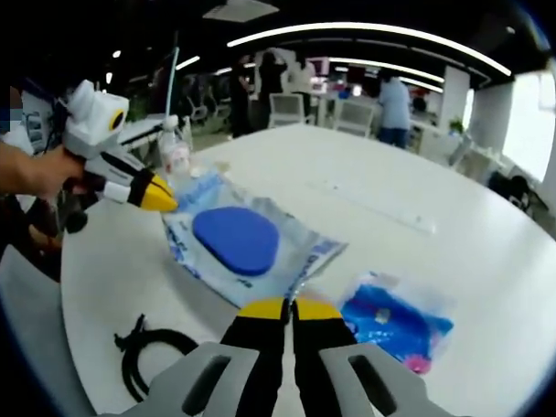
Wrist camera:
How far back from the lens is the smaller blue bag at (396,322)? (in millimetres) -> The smaller blue bag at (396,322) sits about 154 millimetres away.
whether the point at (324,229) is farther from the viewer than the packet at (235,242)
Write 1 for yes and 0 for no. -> 1
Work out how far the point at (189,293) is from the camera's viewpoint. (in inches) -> Somewhere near 8.3 inches.
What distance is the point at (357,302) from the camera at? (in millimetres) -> That's 172 millimetres.
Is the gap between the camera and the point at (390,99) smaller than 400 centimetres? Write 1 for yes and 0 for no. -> 1
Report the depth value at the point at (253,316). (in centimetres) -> The depth is 8.4 centimetres.
